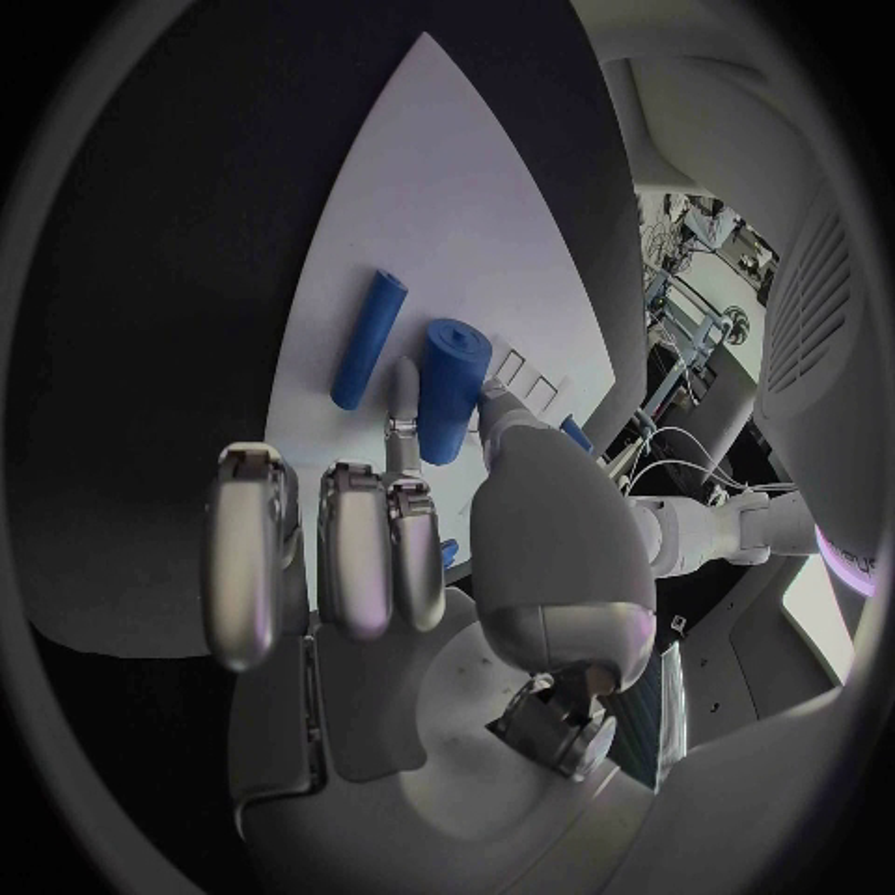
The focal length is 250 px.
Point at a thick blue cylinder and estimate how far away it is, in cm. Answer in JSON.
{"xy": [450, 386], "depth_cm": 11.4}
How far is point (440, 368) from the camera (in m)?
0.11
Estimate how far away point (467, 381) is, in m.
0.11
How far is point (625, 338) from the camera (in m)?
0.26
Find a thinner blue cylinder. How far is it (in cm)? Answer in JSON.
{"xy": [366, 338], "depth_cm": 9.7}
